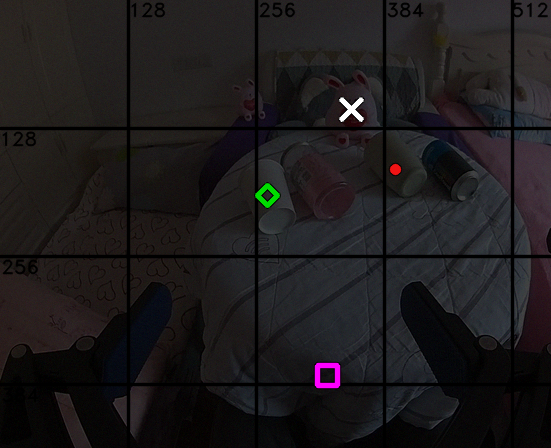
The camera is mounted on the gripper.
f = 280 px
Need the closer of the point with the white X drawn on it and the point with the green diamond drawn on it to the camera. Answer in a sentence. Between the point with the green diamond drawn on it and the point with the white X drawn on it, the nearer to the camera turns out to be the point with the green diamond drawn on it.
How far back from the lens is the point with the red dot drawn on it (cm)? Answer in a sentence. From where the picture was taken, the point with the red dot drawn on it is about 40.4 centimeters away.
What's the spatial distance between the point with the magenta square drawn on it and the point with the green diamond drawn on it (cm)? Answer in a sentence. The vector from the point with the magenta square drawn on it to the point with the green diamond drawn on it has a length of 23.8 centimeters.
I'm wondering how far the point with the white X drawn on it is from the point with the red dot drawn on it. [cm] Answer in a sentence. As the crow flies, the point with the red dot drawn on it to the point with the white X drawn on it is 20.1 centimeters.
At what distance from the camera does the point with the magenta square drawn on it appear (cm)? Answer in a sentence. In this image, the depth of the point with the magenta square drawn on it is roughly 26.5 centimeters.
